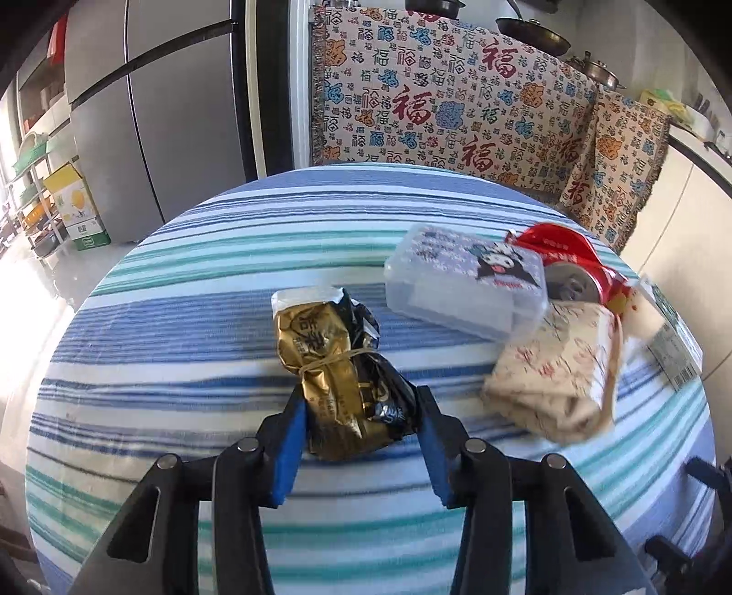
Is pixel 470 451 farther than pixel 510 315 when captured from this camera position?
No

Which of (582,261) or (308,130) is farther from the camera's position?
(308,130)

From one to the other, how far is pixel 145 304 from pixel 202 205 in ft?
0.45

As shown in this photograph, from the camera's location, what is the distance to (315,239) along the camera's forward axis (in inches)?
8.31

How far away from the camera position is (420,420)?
0.10 m

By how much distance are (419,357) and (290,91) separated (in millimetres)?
856

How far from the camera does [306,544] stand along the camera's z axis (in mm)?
87

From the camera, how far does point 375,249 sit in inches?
8.18

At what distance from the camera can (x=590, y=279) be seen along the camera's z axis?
5.36 inches

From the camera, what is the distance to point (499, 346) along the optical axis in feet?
0.52

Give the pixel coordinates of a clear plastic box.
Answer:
(462, 286)

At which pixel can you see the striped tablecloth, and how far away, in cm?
(183,330), 15.0 cm

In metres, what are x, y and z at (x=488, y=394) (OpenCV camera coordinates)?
(0.064, 0.039, 0.128)

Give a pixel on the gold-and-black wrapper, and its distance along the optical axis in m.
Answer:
[341, 366], 0.114 m

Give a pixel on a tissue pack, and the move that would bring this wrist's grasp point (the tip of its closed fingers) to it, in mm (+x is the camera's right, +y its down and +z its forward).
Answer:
(554, 366), offset (91, -11, -22)

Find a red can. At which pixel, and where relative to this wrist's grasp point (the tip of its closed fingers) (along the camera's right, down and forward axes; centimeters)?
(581, 270), offset (14.2, -6.4, 0.9)

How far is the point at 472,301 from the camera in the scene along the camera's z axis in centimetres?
14.1

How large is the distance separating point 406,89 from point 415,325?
33.08 inches

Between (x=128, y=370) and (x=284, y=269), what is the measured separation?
0.13 metres

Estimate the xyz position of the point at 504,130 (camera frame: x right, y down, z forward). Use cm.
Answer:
(47.7, -61.6, 70.2)

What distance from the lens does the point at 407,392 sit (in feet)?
0.36

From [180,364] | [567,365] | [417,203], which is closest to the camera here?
[567,365]
